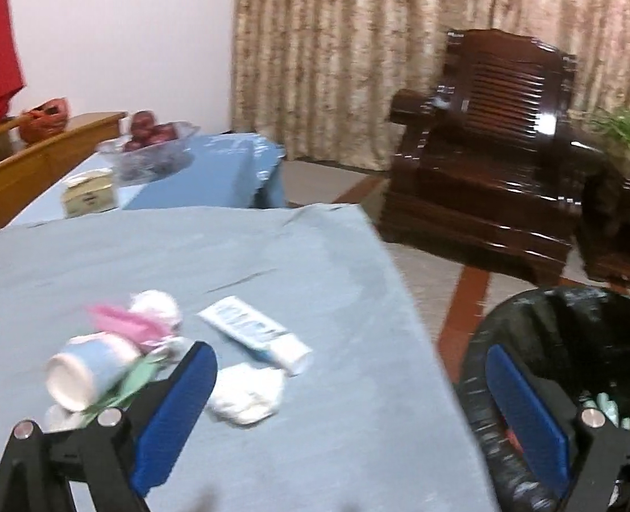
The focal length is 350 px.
(1) which one is more distant pixel <381, 99> or the table seen at <235, 448>
Solution: pixel <381, 99>
(2) which one is more distant pixel <521, 234> or pixel <309, 226>
Solution: pixel <521, 234>
(3) which one is more distant pixel <353, 282> or pixel <294, 117>
Solution: pixel <294, 117>
(4) What distance separates pixel <510, 281> from the camera? Measure in millimeters.
Solution: 1219
